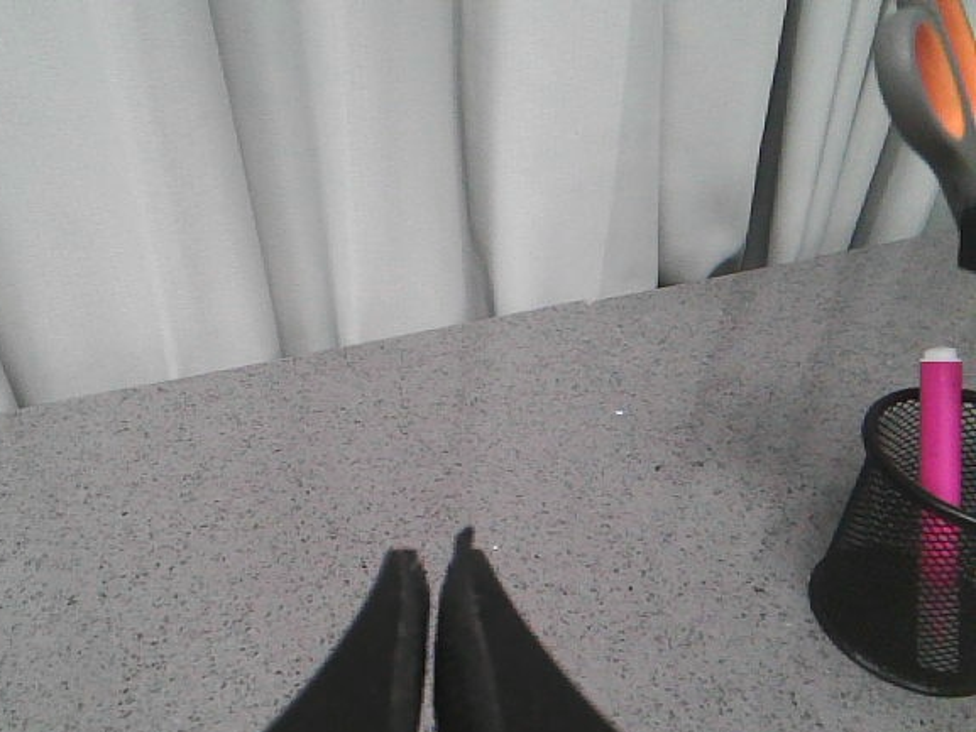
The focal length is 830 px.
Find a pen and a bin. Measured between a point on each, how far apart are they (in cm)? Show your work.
Pen: pixel (941, 443), depth ~ 33.7 cm
Bin: pixel (907, 560), depth ~ 32.4 cm
Difference in the image plane ~ 4.8 cm
Depth difference = 33.7 - 32.4 = 1.3 cm
Straight-line distance = sqrt(difference in the image plane**2 + depth difference**2) = sqrt(4.8**2 + 1.3**2) = 5.0 cm
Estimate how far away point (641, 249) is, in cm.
59.6
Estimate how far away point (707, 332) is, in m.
0.564
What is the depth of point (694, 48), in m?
0.561
